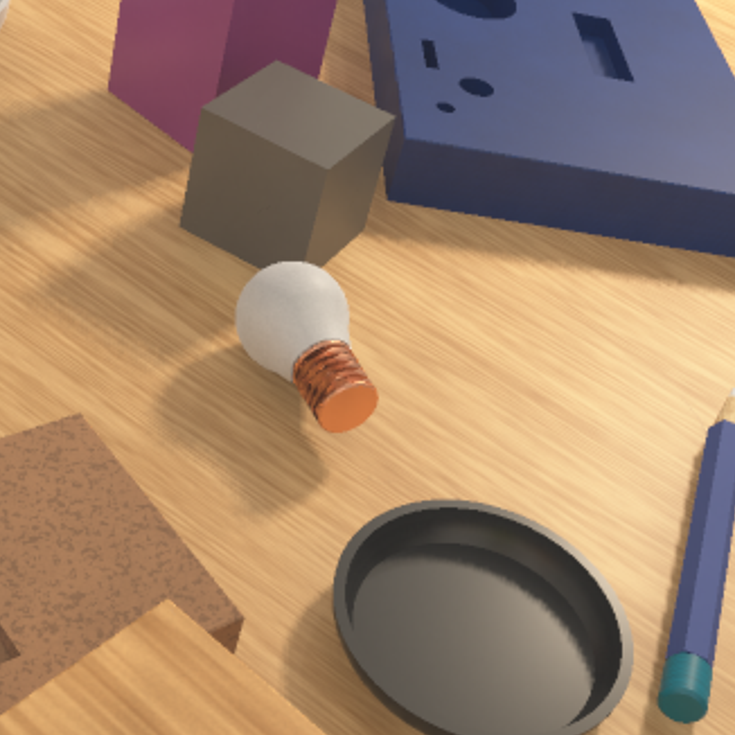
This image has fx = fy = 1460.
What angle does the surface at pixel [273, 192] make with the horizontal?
about 90°

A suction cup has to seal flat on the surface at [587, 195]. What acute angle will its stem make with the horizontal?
about 0°

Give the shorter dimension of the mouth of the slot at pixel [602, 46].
about 1.6 centimetres

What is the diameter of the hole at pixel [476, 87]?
about 1.2 centimetres

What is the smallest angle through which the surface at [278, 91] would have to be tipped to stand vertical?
about 90°

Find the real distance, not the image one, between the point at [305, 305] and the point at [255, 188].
about 5.4 centimetres

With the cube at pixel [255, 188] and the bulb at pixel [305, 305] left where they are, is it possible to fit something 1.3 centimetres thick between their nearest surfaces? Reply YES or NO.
YES

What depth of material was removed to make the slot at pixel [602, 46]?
about 0.8 centimetres

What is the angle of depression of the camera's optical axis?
about 38°

